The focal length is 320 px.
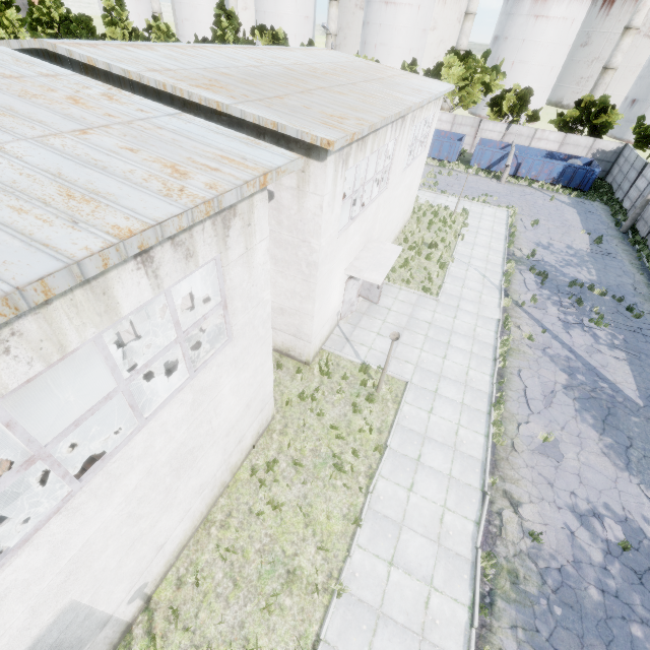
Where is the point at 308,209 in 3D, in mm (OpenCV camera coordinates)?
(-452, -3112, 8773)

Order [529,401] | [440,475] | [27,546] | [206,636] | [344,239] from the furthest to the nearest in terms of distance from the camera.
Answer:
1. [529,401]
2. [344,239]
3. [440,475]
4. [206,636]
5. [27,546]

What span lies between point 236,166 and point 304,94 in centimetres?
633

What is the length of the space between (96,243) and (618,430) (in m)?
16.3

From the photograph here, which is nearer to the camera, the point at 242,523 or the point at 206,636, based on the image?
the point at 206,636

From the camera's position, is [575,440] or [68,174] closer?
[68,174]

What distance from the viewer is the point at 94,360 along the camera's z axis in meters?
12.0

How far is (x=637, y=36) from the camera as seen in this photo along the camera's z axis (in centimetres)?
7150

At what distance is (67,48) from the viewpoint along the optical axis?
27.4 ft

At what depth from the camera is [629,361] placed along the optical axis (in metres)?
14.7

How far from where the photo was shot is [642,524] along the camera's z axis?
9500 mm

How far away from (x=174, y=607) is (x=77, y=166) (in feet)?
29.3

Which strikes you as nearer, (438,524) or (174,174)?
(174,174)

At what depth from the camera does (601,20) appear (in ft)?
245

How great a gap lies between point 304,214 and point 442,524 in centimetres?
939

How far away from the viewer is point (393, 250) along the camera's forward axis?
556 inches

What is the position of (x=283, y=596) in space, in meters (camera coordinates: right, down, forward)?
(-0.96, 6.35, 7.59)

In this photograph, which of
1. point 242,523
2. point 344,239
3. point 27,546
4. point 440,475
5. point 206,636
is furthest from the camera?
point 344,239

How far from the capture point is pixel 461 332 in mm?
15156

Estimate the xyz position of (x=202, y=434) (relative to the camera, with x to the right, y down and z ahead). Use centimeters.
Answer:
(-260, 232, 690)

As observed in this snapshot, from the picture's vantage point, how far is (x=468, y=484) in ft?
32.5

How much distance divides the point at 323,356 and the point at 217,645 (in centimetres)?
870

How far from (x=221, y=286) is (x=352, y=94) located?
365 inches
